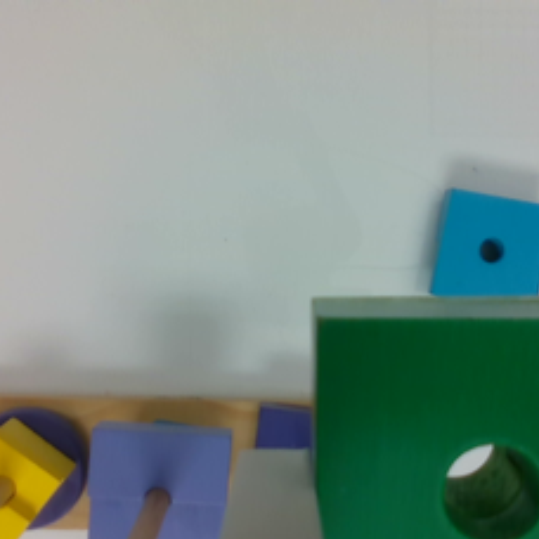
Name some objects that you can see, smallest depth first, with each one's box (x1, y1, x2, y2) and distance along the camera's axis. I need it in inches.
purple square block: [87, 423, 232, 504]; 16.0 in
blue block: [255, 404, 312, 449]; 18.4 in

